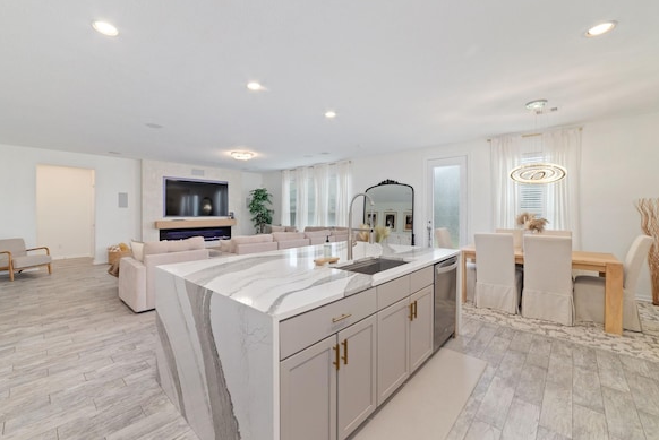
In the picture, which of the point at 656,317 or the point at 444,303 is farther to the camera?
the point at 656,317

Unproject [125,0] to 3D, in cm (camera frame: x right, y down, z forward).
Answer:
(-127, -137, 164)

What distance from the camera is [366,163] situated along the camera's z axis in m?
7.06

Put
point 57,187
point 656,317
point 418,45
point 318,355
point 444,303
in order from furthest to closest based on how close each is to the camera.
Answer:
1. point 57,187
2. point 656,317
3. point 444,303
4. point 418,45
5. point 318,355

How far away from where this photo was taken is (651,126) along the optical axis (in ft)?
12.9

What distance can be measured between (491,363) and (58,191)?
34.0ft

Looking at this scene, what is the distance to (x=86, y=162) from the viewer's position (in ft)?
21.1

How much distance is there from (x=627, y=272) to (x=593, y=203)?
1671mm

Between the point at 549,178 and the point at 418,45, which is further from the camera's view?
the point at 549,178

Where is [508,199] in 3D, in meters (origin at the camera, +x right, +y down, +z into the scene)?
(3.12, -0.37, 4.92)

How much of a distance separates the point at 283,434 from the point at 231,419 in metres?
0.36

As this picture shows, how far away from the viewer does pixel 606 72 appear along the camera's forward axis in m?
2.72

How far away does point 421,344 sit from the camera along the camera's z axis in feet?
7.55

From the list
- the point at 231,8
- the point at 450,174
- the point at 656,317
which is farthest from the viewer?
the point at 450,174

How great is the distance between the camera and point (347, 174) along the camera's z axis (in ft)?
24.4

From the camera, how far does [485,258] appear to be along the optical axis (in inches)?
145

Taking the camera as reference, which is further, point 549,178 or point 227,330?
point 549,178

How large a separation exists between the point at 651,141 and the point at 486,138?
6.68 feet

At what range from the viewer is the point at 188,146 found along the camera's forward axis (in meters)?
5.61

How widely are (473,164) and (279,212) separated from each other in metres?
6.20

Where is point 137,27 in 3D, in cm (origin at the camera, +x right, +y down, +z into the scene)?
(-138, -139, 190)

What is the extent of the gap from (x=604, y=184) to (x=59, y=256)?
1198cm

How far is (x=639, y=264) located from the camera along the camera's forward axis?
3.06m
